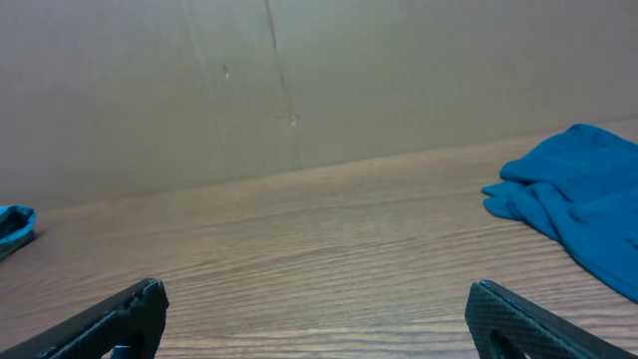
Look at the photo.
Relative to the gripper, the blue garment at pixel (x=568, y=189) is on the right.
In the gripper's forward direction, the gap from the tips to the blue garment at pixel (x=568, y=189) measures 0.273 m.
